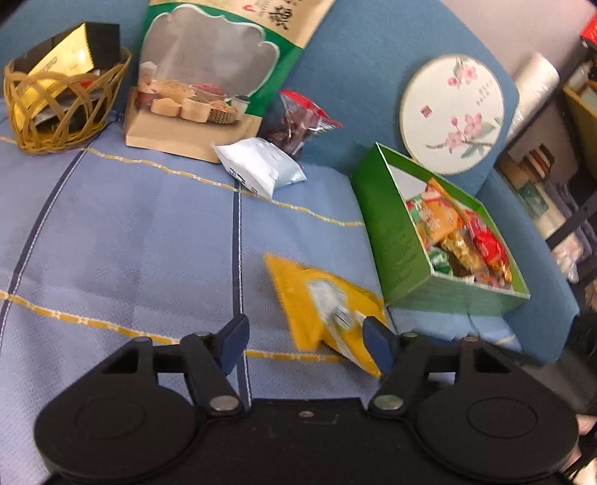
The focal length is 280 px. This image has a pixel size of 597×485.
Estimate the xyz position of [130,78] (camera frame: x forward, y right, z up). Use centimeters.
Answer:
(20.9, -19.0, 19.1)

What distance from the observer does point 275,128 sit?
0.287 m

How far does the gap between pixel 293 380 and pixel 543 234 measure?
78.6 centimetres

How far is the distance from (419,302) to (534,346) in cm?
28.7

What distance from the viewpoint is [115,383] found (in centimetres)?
5.8

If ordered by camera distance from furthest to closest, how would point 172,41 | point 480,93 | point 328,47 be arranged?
1. point 480,93
2. point 328,47
3. point 172,41

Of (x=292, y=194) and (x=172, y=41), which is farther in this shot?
(x=292, y=194)

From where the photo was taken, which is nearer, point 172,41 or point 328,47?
point 172,41

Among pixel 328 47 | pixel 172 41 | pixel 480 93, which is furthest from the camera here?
pixel 480 93

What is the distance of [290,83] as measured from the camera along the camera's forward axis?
0.281 m

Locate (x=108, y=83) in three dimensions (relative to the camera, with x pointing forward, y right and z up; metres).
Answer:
(0.161, -0.173, 0.150)

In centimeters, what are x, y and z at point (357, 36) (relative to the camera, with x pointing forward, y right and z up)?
(25.8, 6.2, 26.8)

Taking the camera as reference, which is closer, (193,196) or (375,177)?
(193,196)

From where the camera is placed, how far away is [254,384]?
16.0 centimetres

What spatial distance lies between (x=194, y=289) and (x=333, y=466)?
159 mm

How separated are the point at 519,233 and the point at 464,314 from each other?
0.217 metres

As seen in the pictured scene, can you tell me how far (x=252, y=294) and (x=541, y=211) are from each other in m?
0.779

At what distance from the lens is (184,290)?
0.173 meters

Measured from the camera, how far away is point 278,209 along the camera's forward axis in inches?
10.60

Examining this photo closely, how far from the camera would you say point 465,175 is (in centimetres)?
43.6

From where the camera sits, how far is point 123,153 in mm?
208

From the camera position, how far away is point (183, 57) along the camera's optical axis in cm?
18.2

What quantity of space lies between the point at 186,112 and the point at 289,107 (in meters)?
0.109
